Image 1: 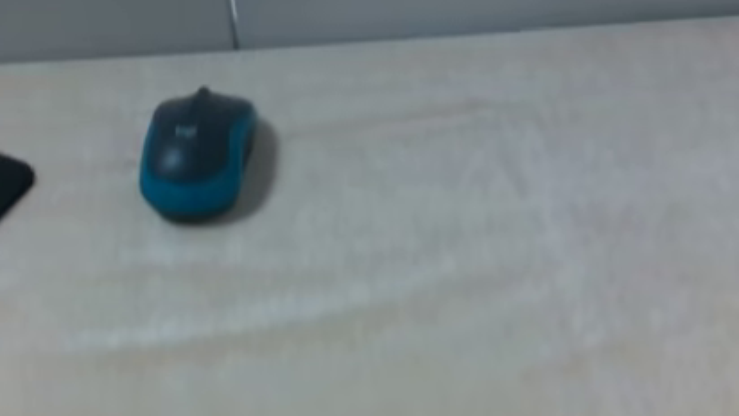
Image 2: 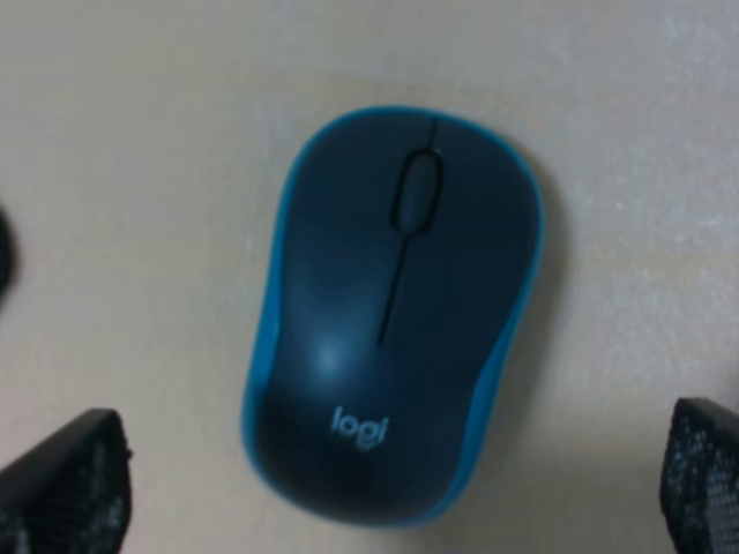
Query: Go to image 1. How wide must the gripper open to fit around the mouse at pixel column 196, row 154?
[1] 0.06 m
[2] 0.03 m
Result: [1] 0.06 m
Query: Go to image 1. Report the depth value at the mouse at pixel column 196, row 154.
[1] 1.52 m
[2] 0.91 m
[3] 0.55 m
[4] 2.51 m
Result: [3] 0.55 m
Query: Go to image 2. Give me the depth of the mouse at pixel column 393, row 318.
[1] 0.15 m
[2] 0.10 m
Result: [1] 0.15 m
